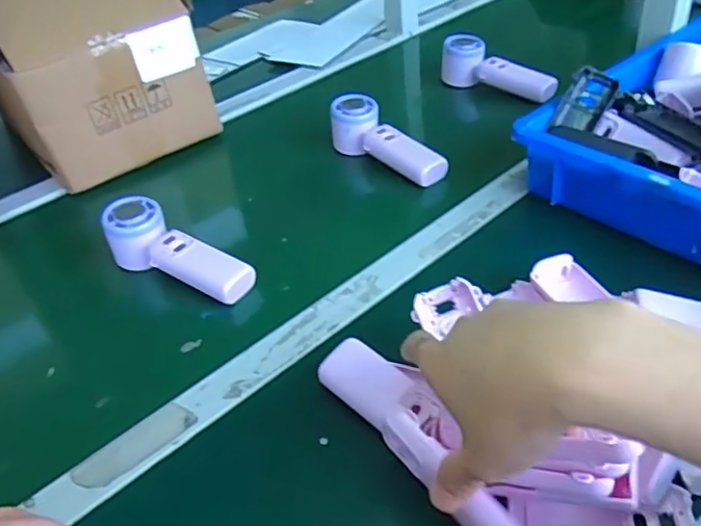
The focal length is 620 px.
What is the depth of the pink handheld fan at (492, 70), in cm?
83.6
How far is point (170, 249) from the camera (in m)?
0.561
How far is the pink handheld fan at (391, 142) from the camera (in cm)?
71.6
